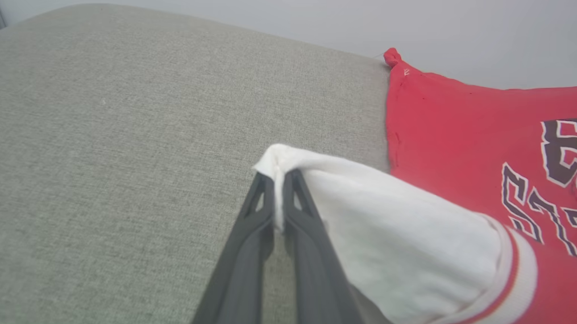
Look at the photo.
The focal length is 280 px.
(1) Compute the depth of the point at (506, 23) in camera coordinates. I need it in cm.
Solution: about 49.9 centimeters
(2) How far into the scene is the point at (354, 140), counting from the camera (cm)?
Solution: about 23.0 centimeters
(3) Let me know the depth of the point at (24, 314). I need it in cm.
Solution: about 11.6 centimeters
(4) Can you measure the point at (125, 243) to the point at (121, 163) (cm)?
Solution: about 5.5 centimeters
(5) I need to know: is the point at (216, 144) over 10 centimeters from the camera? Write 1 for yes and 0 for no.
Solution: 1
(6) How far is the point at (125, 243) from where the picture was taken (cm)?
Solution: about 14.2 centimeters
